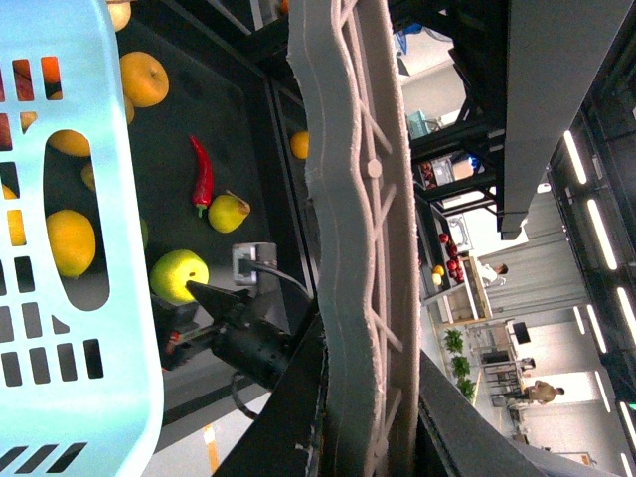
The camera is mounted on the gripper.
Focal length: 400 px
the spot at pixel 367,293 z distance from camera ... 65 mm
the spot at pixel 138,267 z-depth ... 240 mm
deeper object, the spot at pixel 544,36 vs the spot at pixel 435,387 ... The spot at pixel 544,36
